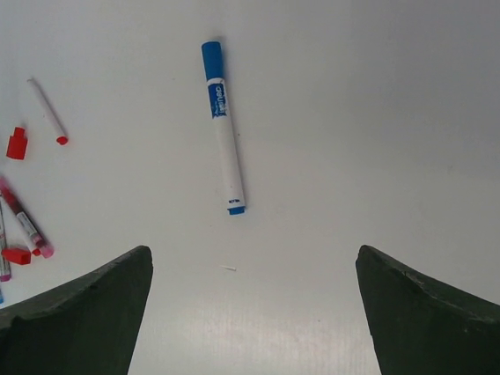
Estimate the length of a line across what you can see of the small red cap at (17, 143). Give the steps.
Actual size ≈ 3.4 cm
Edges: (14, 159), (21, 128)
Apparent size = √((21 - 14)² + (159 - 128)²) = 32 px
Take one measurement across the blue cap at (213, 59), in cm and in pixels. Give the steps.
Actual size ≈ 3.1 cm
Edges: (210, 41), (216, 77)
Apparent size = √((216 - 210)² + (77 - 41)²) = 36 px
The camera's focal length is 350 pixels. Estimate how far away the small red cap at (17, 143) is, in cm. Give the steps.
Distance = focal length × actual size / apparent size = 350 × 3.4 / 32 = 37.2 cm
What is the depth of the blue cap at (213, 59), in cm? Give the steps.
Distance = focal length × actual size / apparent size = 350 × 3.1 / 36 = 30.1 cm
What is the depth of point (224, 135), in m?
0.283
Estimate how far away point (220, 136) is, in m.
0.284
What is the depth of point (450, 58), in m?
0.235
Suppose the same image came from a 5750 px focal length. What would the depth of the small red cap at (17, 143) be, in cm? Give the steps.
Distance = focal length × actual size / apparent size = 5750 × 3.4 / 32 = 610.9 cm
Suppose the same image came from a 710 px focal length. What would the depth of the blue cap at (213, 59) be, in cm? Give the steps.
Distance = focal length × actual size / apparent size = 710 × 3.1 / 36 = 61.1 cm
